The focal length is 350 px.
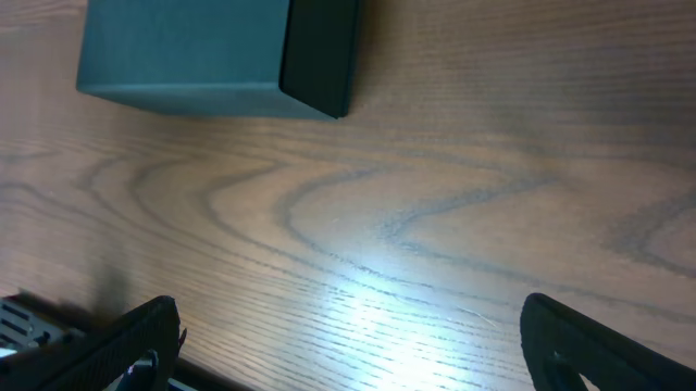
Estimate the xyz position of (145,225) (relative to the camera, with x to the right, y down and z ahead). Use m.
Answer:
(-0.215, 0.034, 0.378)

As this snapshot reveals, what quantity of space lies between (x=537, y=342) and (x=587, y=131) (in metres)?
0.167

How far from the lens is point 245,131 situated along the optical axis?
0.319 meters

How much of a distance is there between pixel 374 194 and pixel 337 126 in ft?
0.204

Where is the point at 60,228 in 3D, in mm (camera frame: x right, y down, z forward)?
(-370, 45, 455)

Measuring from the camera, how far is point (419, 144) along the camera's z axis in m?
0.248

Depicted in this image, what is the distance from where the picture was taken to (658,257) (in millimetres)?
188

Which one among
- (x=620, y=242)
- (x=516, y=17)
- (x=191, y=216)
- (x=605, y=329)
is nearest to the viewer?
(x=605, y=329)

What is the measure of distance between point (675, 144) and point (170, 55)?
0.998 feet

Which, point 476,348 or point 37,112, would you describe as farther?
point 37,112

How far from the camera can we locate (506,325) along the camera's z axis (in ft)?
0.723

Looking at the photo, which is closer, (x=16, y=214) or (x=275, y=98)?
(x=275, y=98)

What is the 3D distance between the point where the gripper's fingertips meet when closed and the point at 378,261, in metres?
0.167

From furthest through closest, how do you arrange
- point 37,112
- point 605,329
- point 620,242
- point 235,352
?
point 37,112 > point 235,352 > point 620,242 > point 605,329

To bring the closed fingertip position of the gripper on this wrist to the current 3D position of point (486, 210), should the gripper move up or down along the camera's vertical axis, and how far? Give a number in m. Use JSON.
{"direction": "up", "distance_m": 0.024}

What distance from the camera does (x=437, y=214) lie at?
0.791ft

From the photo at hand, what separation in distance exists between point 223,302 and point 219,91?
199 mm

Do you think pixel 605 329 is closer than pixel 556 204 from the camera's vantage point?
Yes

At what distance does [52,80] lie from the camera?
47.3 cm

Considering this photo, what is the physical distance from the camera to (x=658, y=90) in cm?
19.0

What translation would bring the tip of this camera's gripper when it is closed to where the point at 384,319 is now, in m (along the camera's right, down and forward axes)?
(0.029, 0.057, 0.161)

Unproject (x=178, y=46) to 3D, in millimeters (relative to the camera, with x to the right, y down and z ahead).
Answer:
(-109, -97, 231)

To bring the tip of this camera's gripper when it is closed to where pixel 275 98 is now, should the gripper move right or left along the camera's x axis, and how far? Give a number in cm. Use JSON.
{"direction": "left", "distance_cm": 4.3}

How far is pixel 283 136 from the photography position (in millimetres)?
300

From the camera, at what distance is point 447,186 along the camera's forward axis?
0.238 meters

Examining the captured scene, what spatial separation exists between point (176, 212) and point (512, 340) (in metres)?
0.317
